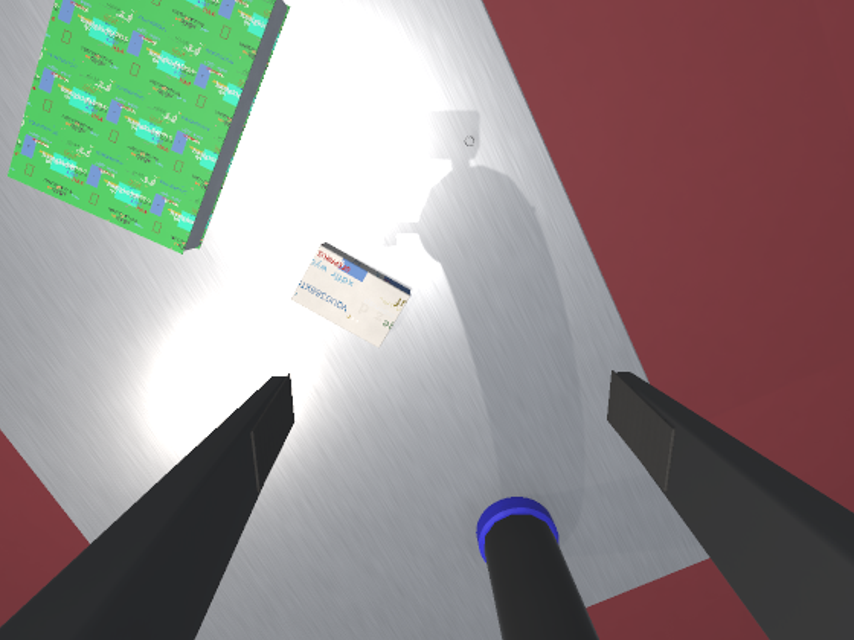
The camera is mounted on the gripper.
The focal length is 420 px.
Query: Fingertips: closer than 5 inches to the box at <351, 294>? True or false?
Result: False
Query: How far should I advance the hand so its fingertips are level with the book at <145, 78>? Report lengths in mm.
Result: 263
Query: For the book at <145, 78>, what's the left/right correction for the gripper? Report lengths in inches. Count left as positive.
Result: 9.5
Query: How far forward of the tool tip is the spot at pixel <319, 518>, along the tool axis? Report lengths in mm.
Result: 287
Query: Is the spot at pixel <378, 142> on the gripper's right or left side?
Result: left
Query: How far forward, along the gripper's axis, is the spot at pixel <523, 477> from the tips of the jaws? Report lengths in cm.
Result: 29.2
